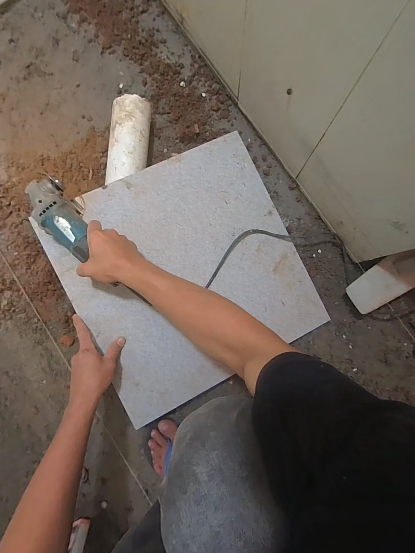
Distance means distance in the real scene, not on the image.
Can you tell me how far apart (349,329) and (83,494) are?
763mm

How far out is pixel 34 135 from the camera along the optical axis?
0.675m

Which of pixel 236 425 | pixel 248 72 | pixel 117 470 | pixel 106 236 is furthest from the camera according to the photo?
pixel 117 470

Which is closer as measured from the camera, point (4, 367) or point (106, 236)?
point (106, 236)

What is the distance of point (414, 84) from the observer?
0.274 m

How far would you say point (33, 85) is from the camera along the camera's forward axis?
68.2 cm

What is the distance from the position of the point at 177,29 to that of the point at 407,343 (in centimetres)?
99.7

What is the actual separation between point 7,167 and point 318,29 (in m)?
0.768

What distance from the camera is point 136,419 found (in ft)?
1.718

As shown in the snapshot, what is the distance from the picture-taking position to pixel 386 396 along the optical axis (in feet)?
1.864

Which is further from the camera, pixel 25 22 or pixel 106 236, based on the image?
pixel 25 22

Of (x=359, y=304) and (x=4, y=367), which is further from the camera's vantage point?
(x=4, y=367)

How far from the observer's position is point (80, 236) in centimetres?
45.7

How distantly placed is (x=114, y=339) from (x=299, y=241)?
18.95 inches

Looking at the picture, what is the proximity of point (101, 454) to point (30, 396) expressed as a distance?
230 millimetres

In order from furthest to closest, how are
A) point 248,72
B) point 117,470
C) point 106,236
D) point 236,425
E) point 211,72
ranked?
point 211,72, point 117,470, point 248,72, point 106,236, point 236,425

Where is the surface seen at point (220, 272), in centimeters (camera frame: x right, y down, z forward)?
(2.8, -0.9, 56.0)

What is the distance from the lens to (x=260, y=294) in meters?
0.571

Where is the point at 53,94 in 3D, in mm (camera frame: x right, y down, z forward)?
(-420, -498, 679)

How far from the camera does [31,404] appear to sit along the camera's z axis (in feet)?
2.052

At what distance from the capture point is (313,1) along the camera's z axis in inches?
13.31

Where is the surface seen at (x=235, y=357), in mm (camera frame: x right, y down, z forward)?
(38, 107, 329)

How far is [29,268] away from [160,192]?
0.405m
